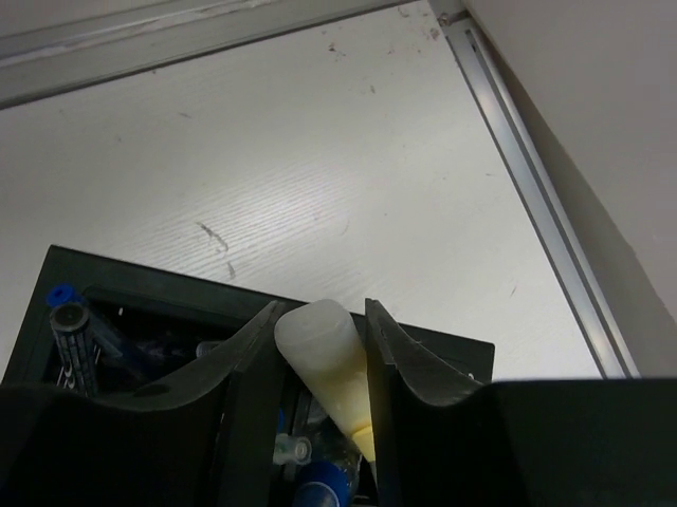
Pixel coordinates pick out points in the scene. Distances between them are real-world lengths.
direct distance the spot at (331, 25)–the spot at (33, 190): 249 millimeters
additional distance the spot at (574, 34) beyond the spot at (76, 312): 223 millimeters
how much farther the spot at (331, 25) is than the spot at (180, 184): 55 millimeters
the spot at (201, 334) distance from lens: 167 millimeters
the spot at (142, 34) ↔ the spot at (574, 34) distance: 344 millimeters
